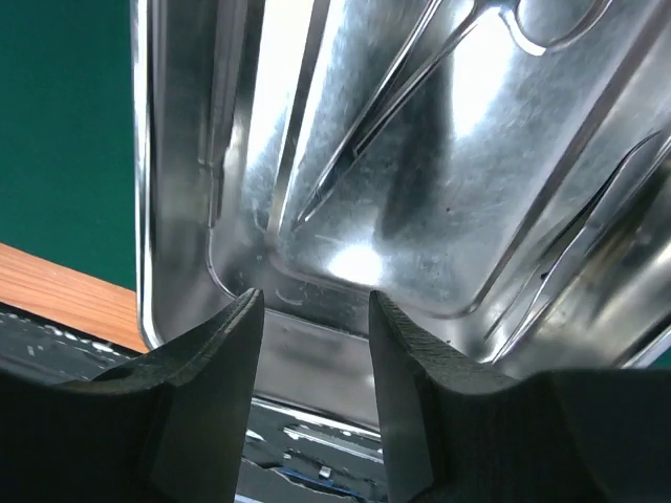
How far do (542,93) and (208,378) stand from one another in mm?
125

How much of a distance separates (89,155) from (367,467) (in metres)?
0.240

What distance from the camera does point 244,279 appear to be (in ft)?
0.597

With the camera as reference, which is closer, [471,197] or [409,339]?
[409,339]

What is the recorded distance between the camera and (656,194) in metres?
0.135

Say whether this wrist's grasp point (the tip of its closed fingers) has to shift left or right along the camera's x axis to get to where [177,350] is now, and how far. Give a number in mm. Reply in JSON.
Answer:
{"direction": "left", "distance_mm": 28}

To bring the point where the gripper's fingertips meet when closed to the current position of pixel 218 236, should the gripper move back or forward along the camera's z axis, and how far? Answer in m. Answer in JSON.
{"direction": "forward", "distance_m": 0.021}

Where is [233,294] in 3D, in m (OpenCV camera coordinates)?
(-0.046, 0.021, 0.188)

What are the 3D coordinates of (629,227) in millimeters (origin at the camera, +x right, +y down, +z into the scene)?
(105, -7, 142)

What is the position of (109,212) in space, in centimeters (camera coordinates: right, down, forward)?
(-9.5, -1.6, 17.2)

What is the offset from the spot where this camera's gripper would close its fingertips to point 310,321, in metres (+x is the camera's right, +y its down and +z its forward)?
(-0.004, 0.015, 0.045)

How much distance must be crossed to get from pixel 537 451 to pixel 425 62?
11.7cm

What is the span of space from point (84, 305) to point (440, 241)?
0.605 feet

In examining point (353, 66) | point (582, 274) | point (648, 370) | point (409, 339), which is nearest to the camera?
point (648, 370)

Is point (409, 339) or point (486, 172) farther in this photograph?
point (486, 172)

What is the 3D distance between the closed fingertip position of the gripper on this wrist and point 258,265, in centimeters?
4.0

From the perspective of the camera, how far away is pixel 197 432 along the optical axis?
78 millimetres

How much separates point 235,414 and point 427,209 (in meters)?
0.096

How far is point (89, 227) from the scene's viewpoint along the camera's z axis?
0.177 metres

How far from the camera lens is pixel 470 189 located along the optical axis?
0.146 m

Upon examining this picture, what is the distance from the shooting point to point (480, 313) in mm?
177

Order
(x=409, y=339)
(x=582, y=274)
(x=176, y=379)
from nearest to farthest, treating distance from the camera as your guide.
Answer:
(x=176, y=379) → (x=409, y=339) → (x=582, y=274)

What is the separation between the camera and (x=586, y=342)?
0.522 ft

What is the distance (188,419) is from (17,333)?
22.8cm

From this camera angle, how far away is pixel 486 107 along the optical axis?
0.130 metres

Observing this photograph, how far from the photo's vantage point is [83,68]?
0.140 metres

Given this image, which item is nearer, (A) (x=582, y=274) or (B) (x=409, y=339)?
(B) (x=409, y=339)
